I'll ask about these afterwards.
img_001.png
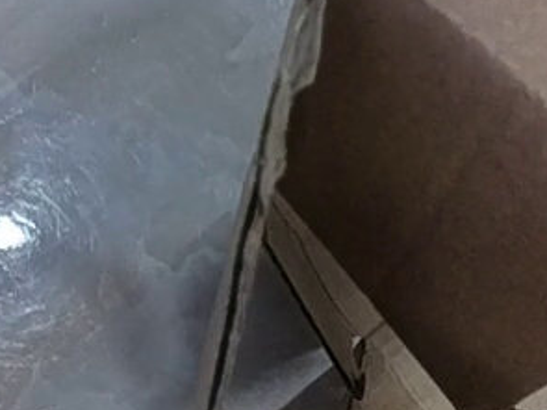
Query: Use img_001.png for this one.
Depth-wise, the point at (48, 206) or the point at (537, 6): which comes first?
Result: point at (537, 6)
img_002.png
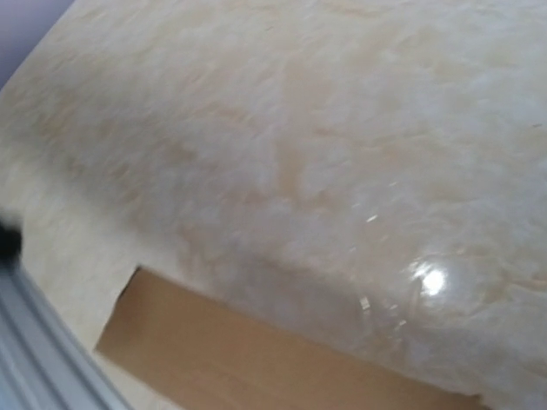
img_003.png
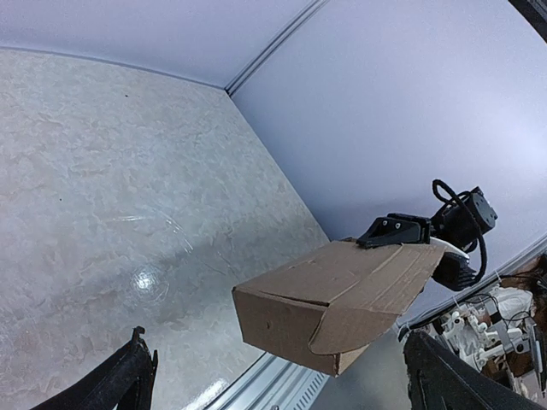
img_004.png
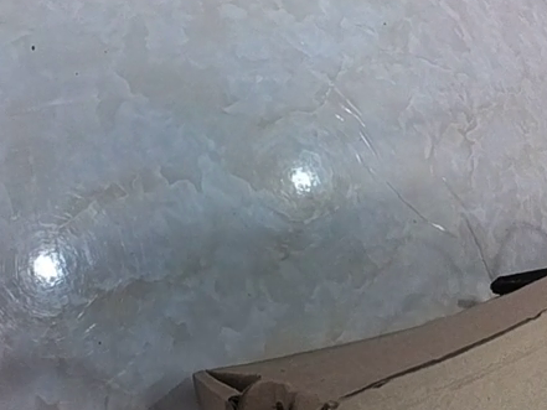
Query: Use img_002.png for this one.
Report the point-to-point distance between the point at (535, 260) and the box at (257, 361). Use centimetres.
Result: 17.0
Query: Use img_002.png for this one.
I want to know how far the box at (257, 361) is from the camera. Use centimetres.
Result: 17.8
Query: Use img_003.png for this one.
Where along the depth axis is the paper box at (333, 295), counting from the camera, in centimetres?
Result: 20.4
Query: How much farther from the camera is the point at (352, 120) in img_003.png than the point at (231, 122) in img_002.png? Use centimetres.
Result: 49.4
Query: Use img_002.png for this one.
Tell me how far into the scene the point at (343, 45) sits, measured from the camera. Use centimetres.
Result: 36.4
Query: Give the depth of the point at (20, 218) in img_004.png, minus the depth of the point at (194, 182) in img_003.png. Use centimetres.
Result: -39.6
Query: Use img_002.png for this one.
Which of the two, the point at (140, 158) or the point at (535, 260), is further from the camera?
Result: point at (140, 158)
